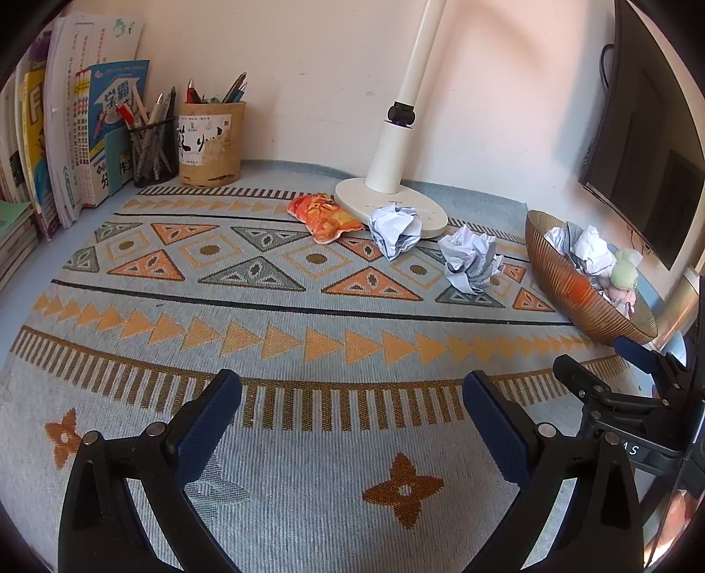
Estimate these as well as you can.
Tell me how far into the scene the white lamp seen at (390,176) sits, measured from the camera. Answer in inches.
13.6

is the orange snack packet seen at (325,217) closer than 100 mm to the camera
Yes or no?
No

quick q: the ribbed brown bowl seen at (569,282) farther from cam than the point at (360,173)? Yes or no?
No

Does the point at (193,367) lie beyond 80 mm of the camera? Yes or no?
Yes

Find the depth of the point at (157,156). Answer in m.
0.289

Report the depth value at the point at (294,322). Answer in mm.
183

